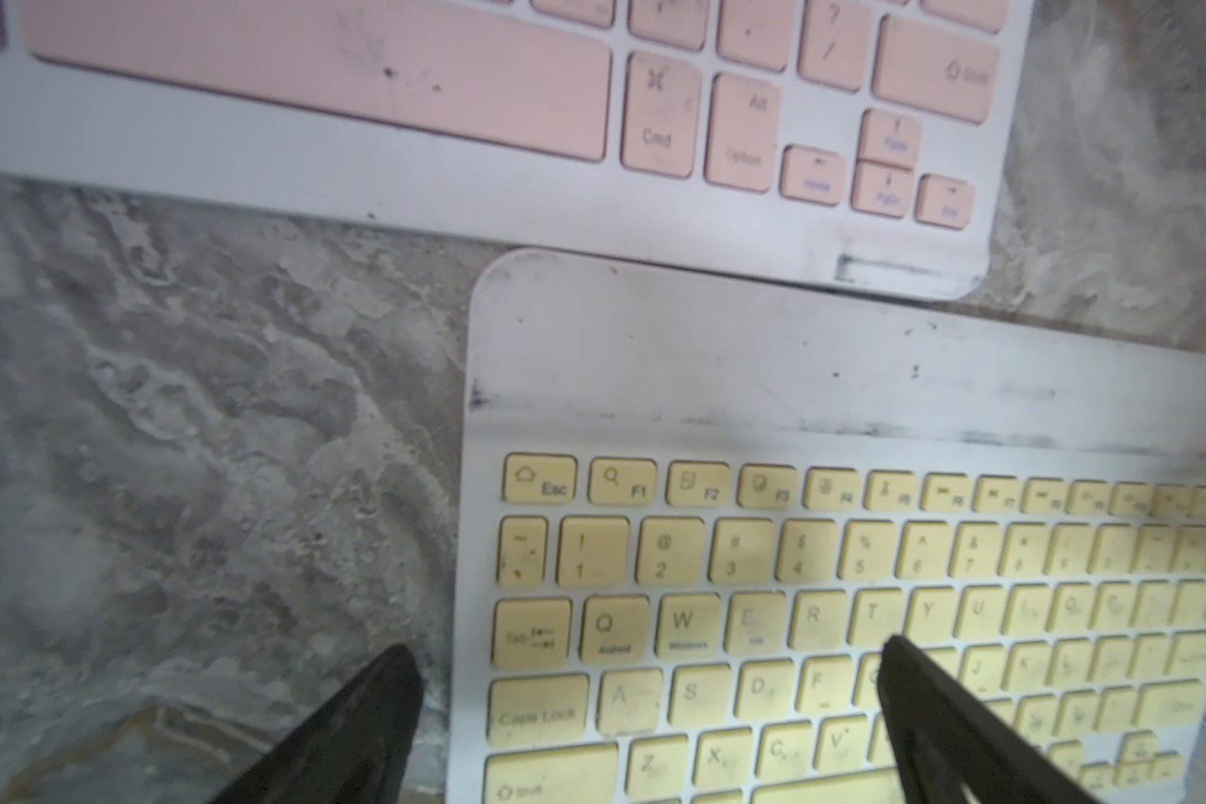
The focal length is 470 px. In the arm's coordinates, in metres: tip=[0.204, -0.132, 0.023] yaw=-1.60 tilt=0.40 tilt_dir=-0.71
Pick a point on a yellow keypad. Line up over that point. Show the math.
Yellow keypad: pixel (832, 490)
Going straight down, the gripper lands at: (642, 642)
Offset right in the picture ≈ 0.045 m
Offset up in the picture ≈ 0.027 m
Picture right, in the arm's axes = (cos(yaw), sin(yaw)) = (cos(-1.60), sin(-1.60)) = (-0.029, -1.000)
Picture up, in the arm's axes = (-sin(yaw), cos(yaw)) = (1.000, -0.029)
Move = offset right × picture right + offset up × picture up = 0.045 × (-0.029, -1.000) + 0.027 × (1.000, -0.029) = (0.026, -0.046) m
Goal = tip + move = (0.204, -0.132) + (0.026, -0.046) = (0.230, -0.178) m
Distance to move = √(0.026² + (-0.046)²) = 0.053 m
Lined up already (within 0.02 m)? 0.053 ≥ 0.02, so no
